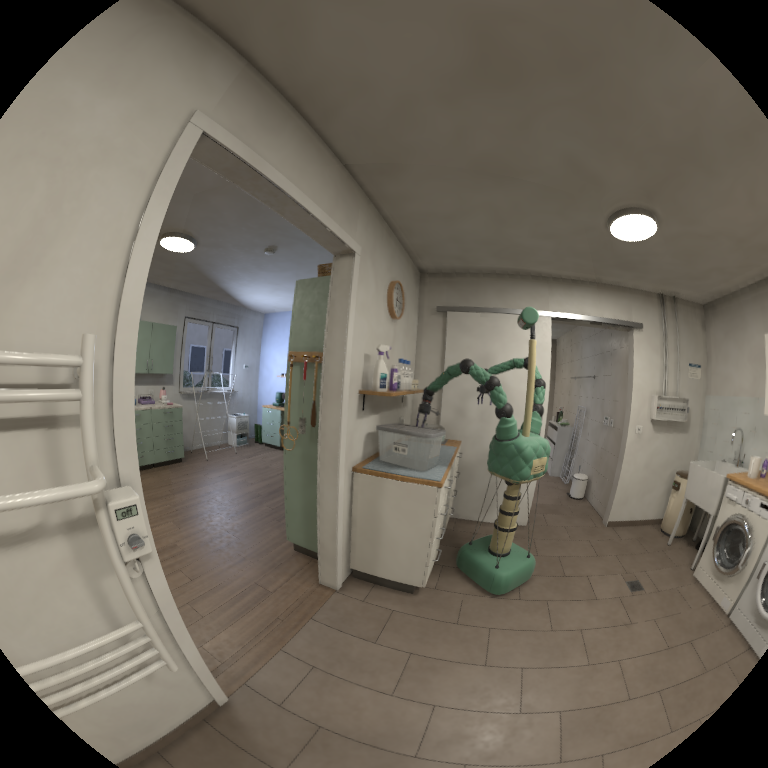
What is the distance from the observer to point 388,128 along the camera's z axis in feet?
2.947

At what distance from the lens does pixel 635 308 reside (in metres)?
1.992

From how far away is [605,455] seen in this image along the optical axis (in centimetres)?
254.9

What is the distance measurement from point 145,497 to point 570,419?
6129mm

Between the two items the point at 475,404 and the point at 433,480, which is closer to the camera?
the point at 433,480

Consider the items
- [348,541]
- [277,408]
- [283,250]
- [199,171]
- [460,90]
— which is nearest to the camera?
[460,90]

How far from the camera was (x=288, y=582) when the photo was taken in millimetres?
1478

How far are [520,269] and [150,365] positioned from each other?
4.591 meters

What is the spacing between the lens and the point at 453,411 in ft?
8.676

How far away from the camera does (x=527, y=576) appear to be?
1486 mm

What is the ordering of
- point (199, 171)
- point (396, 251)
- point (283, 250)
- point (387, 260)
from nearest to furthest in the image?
point (199, 171) → point (387, 260) → point (396, 251) → point (283, 250)

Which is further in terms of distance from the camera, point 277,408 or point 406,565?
point 277,408

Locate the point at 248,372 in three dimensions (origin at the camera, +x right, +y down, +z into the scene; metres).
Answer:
(-2.622, -0.223, 5.008)

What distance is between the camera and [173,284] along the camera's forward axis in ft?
10.035

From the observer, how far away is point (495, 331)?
250.1cm

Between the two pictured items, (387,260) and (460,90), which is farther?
(387,260)

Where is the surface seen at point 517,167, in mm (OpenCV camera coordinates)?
(684, -1109, 1024)

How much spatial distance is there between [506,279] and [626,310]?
1.354 m

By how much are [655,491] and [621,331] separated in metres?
1.837

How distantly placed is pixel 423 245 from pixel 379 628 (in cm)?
274.9

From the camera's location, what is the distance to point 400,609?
1336 millimetres

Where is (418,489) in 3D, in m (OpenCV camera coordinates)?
(0.191, 0.585, 1.477)

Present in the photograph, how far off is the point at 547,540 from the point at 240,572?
259.7 cm
